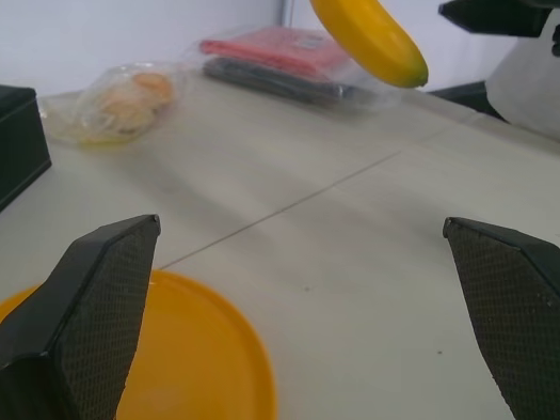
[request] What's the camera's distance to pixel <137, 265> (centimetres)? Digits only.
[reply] 8.5
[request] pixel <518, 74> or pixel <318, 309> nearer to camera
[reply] pixel <318, 309>
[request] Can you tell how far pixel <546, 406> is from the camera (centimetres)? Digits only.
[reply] 6.8
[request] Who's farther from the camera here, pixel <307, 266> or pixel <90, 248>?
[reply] pixel <307, 266>
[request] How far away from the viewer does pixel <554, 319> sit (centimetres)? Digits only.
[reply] 6.6
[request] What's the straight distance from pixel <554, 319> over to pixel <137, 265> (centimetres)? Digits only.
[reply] 7.4
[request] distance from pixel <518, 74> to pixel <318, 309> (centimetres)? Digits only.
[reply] 57.0
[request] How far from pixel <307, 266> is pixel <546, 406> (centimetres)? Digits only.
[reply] 28.0
